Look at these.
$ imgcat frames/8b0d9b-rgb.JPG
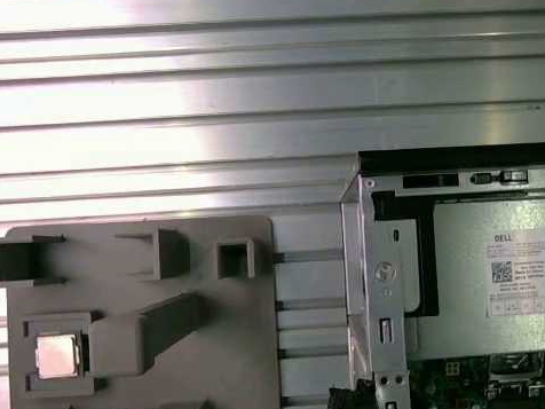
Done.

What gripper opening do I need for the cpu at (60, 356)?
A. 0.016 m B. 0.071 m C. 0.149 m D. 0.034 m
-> D
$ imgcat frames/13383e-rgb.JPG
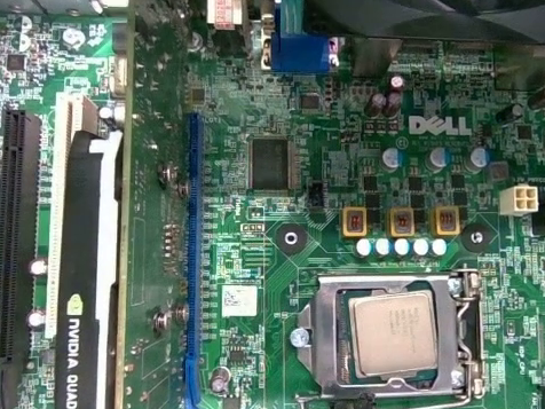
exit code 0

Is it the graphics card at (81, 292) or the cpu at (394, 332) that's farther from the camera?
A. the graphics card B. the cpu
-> B
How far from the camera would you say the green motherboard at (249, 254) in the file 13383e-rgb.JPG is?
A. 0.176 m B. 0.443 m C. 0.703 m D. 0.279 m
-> A
